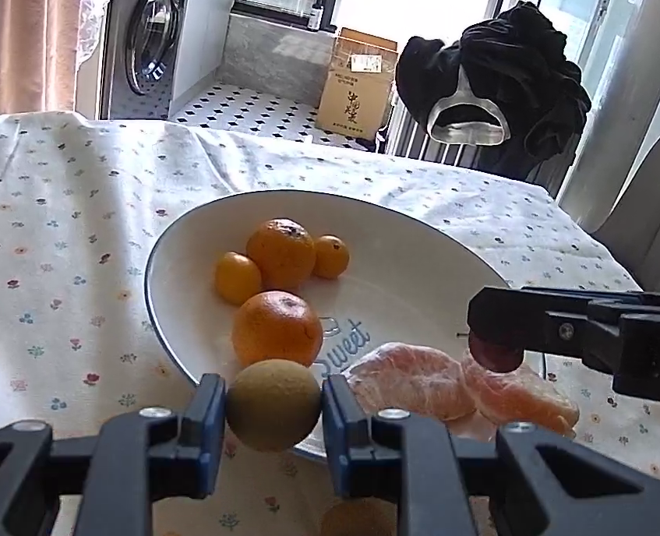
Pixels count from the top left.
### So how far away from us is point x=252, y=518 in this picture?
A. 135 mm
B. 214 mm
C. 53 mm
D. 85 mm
B

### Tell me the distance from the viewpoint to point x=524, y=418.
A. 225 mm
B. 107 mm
A

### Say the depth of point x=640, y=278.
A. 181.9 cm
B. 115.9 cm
B

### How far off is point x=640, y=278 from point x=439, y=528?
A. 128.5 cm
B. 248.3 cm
A

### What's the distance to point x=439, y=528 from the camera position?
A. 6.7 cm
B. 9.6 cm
A

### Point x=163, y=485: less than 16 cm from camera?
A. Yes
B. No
A

